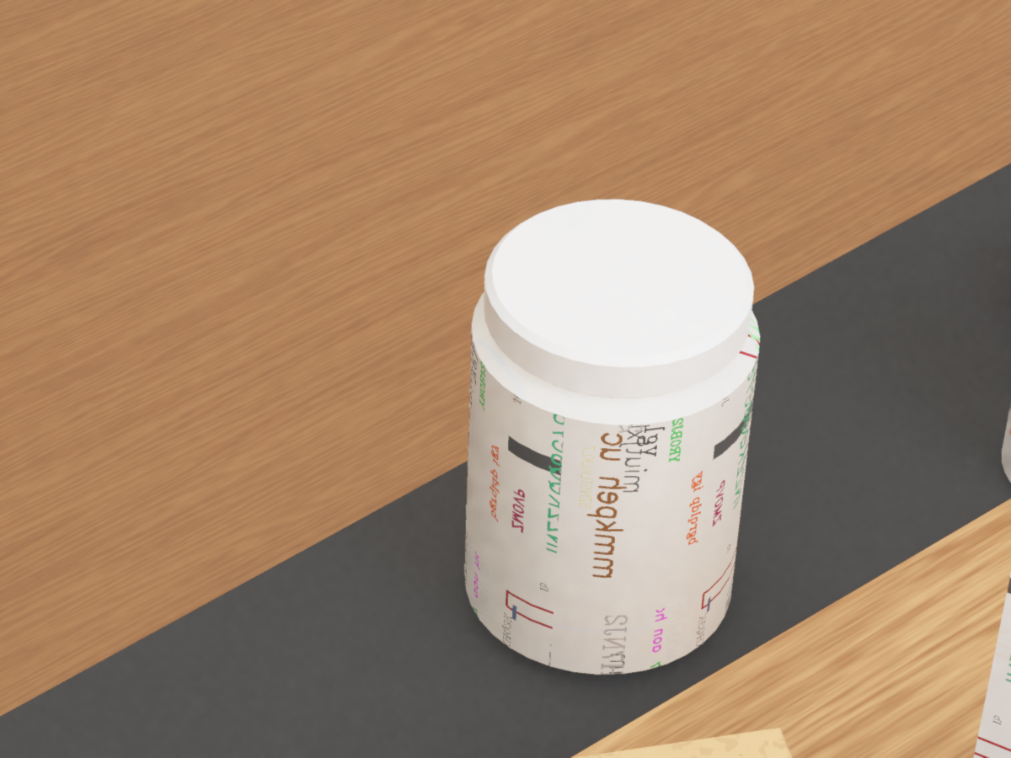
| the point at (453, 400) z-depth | 1.88 m |
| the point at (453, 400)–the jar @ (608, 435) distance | 1.10 m |
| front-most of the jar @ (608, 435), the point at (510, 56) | the jar @ (608, 435) |
